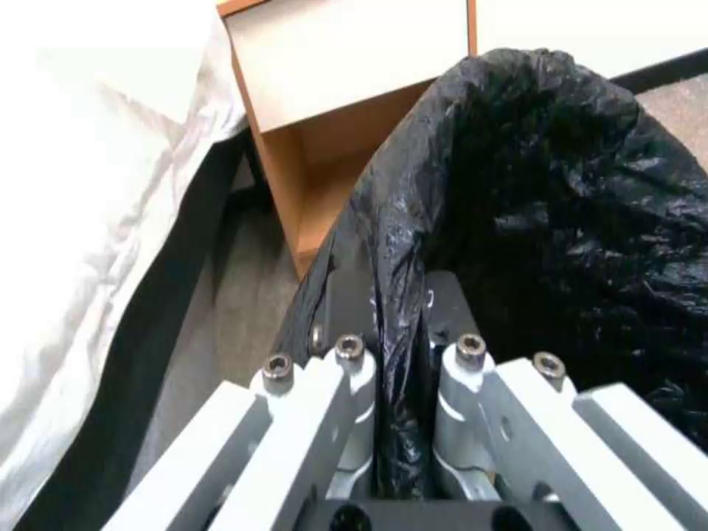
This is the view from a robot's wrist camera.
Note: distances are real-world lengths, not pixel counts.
The straight-line distance between point (488, 308) and point (531, 251) is 3.5cm.
In terms of distance to the camera, between point (485, 413) and point (574, 471) the larger belongs to point (485, 413).
Seen from the camera, point (536, 388) lies at a depth of 8.0cm.
The camera sees point (488, 308) at a depth of 20.6cm.
Comparing point (345, 282) and point (531, 251), the smaller distance from the camera belongs to point (345, 282).
In this image, the depth of point (285, 54) is roughly 56.8cm.
The distance separating point (536, 388) and point (574, 471) is roughly 1.8cm.
